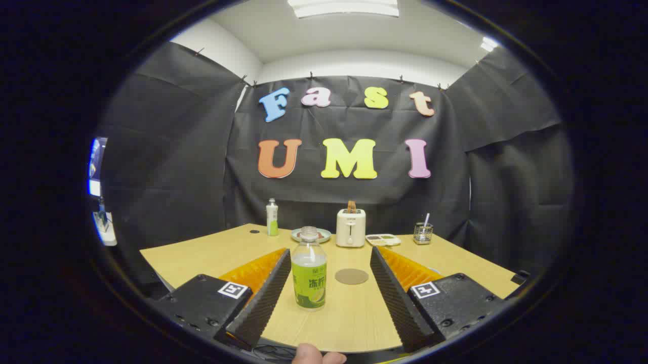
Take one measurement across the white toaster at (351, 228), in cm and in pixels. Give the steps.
Real size ≈ 11.6 cm
Opposite edges: (336, 228), (365, 228)
Size in pixels = 365 - 336 = 29 px
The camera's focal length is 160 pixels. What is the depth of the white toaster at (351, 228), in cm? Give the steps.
Distance from the camera = focal length × real size / size in pixels = 160 × 11.6 / 29 = 64.0 cm
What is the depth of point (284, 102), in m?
1.040
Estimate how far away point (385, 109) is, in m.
0.954
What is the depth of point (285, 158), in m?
1.003
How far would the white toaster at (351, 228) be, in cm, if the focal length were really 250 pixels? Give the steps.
Distance from the camera = focal length × real size / size in pixels = 250 × 11.6 / 29 = 100.0 cm
